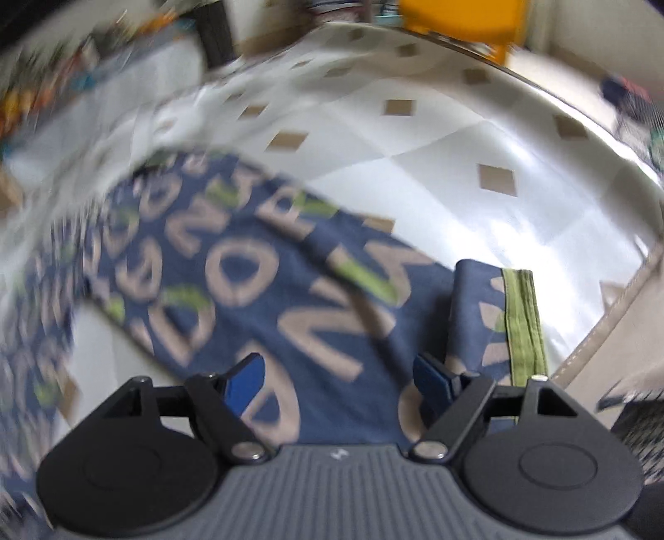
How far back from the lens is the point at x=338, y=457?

5.5 cm.

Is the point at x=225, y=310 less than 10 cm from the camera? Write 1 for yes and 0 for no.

0

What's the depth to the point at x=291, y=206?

29.5 cm.

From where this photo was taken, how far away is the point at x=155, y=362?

22.9 cm.

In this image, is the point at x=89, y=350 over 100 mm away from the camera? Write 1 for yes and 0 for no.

1

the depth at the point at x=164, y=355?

23.0 cm.

